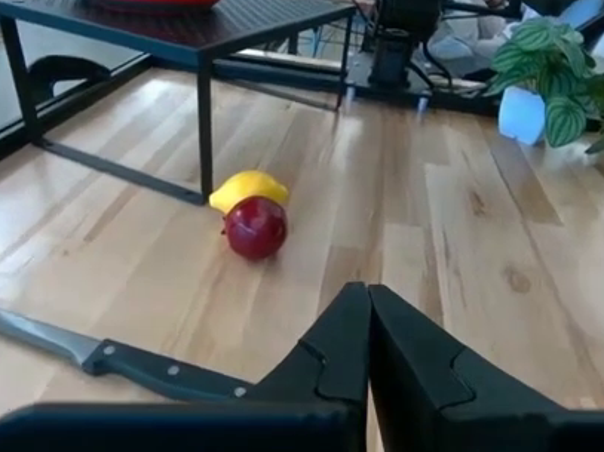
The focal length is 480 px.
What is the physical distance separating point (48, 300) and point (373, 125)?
18.56 inches

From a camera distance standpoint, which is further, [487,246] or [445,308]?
[487,246]

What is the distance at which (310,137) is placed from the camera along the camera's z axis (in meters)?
0.602

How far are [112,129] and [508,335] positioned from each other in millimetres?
467

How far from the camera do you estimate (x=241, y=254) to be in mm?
364

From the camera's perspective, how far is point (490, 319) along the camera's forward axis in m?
0.338

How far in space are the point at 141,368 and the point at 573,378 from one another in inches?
10.36

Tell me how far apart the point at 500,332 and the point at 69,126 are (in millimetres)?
497

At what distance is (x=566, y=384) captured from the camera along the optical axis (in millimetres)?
291

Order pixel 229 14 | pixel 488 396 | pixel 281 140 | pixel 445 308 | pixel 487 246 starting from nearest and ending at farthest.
pixel 488 396 → pixel 445 308 → pixel 487 246 → pixel 229 14 → pixel 281 140

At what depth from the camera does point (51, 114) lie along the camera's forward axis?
537 mm

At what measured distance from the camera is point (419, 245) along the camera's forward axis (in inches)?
16.26

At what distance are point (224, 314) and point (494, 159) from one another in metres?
0.429

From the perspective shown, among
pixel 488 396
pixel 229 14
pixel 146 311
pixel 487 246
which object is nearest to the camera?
pixel 488 396

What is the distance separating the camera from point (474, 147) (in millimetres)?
626

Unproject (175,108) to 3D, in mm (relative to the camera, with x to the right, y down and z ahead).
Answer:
(-163, -152, 634)

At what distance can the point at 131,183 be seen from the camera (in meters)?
0.459

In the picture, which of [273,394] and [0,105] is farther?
[0,105]

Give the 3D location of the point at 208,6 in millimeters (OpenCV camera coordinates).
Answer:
(-89, -210, 463)

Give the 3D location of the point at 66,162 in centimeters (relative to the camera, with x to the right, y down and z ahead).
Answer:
(-23.1, -6.3, 48.1)

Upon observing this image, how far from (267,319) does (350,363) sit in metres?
0.257

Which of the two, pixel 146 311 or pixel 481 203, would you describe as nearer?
pixel 146 311

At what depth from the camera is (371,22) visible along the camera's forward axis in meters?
0.699
